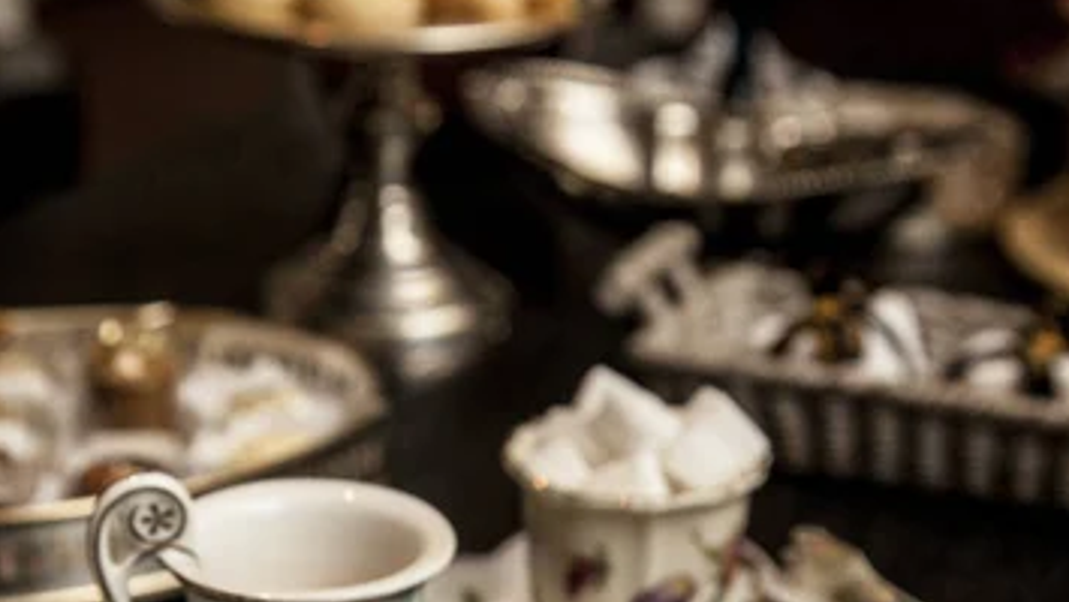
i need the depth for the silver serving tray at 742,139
about 1.33 metres
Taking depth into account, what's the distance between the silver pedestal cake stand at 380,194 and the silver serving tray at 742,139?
about 0.17 metres
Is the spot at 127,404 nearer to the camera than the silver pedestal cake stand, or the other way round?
the spot at 127,404
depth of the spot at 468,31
about 1.18 metres
